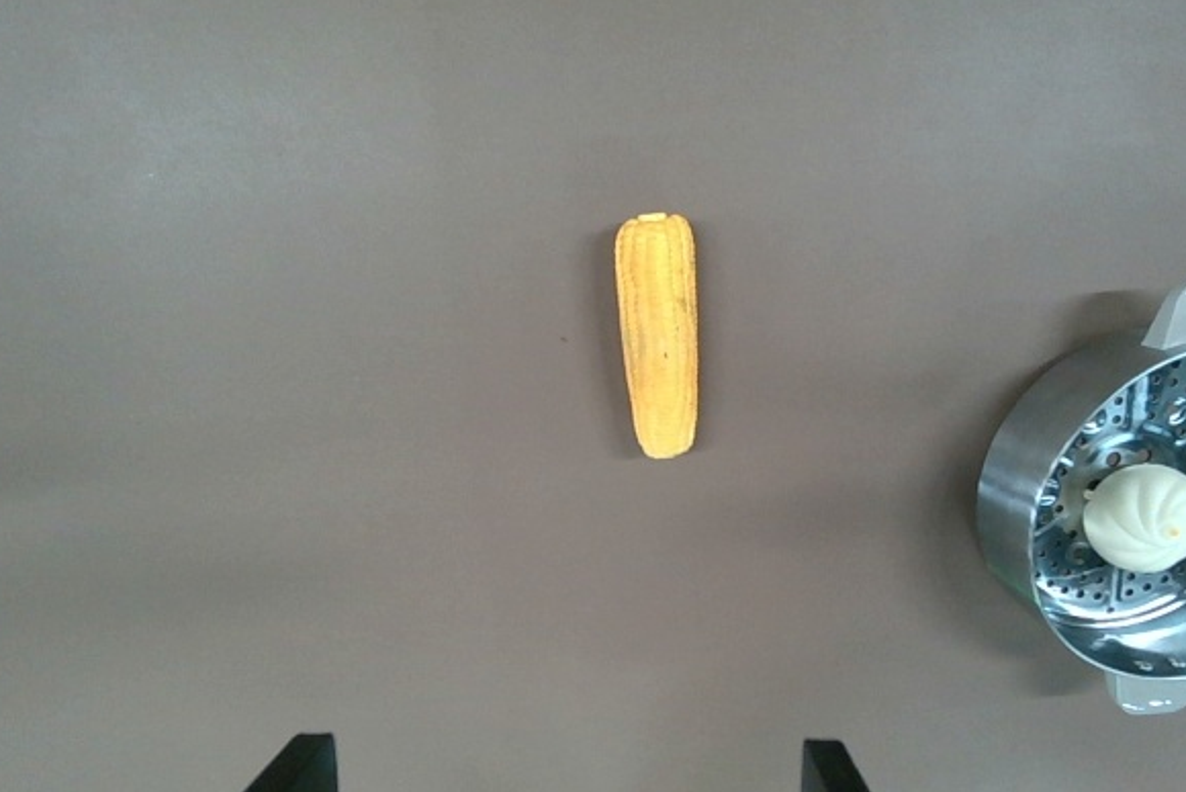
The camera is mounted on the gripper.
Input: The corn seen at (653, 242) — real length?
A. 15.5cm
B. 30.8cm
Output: A. 15.5cm
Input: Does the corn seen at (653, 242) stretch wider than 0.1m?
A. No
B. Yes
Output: A. No
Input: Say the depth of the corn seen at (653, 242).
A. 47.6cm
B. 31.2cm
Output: A. 47.6cm
